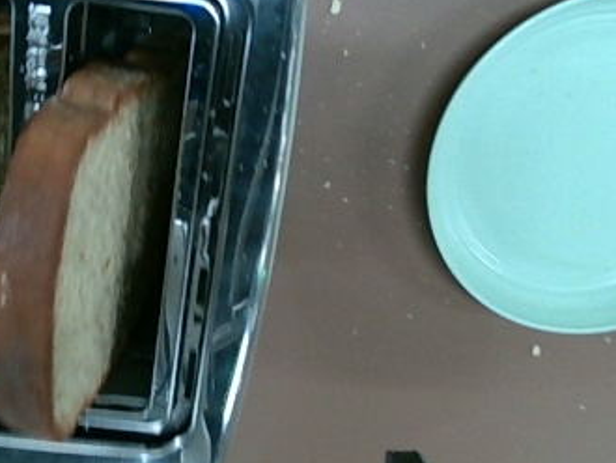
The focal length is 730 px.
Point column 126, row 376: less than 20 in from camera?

Yes.

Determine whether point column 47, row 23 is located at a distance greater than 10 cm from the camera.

Yes.

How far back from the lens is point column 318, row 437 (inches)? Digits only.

19.3

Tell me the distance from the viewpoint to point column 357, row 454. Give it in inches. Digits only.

19.6

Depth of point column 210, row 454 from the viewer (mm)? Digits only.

264

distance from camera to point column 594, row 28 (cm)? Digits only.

39.3

